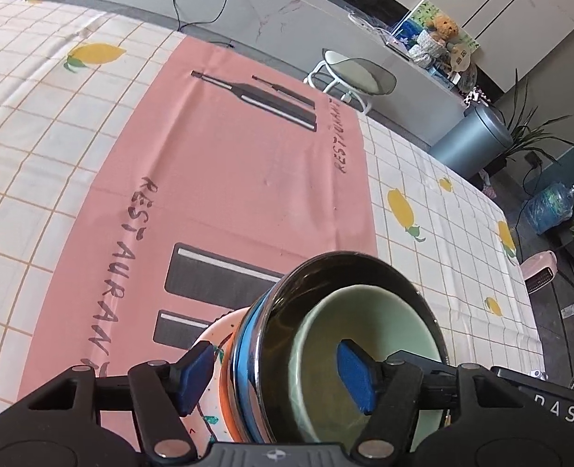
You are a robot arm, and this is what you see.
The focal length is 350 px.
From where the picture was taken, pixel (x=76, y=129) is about 10.7 inches away.
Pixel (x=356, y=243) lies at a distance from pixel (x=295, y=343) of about 9.5 inches.
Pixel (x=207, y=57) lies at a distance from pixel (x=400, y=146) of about 13.3 inches.
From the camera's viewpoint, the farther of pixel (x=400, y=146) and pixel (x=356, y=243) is pixel (x=400, y=146).
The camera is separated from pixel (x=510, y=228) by 71.9 inches.
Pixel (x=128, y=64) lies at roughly 13.8 inches from the camera.
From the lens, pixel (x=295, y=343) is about 5.6 inches away.
